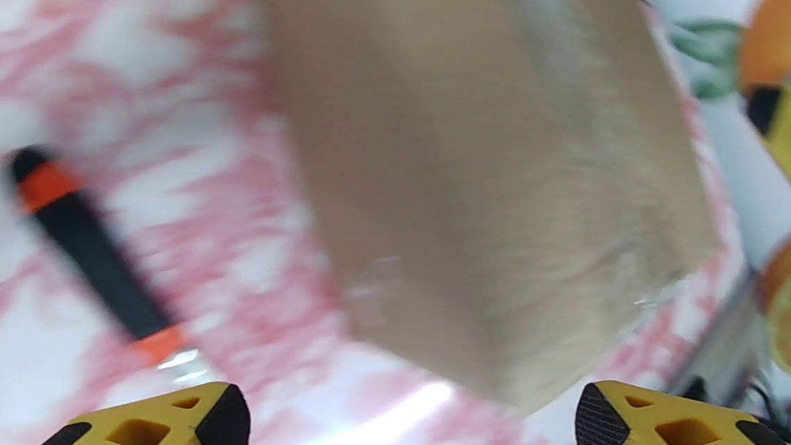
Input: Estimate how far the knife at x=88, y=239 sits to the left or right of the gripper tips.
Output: It's 15.8 cm left.
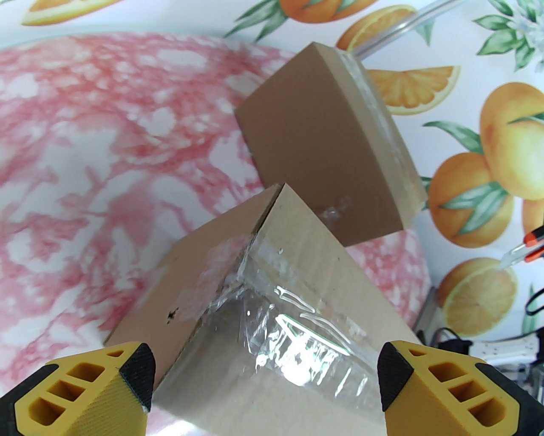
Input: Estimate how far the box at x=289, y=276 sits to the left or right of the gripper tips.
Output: It's 2.0 cm right.
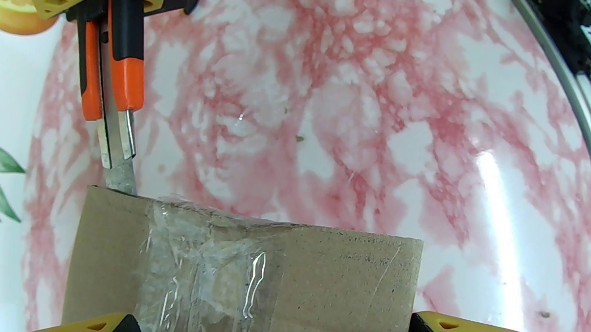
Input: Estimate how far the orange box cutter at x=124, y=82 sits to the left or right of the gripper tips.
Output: It's 4.6 cm left.
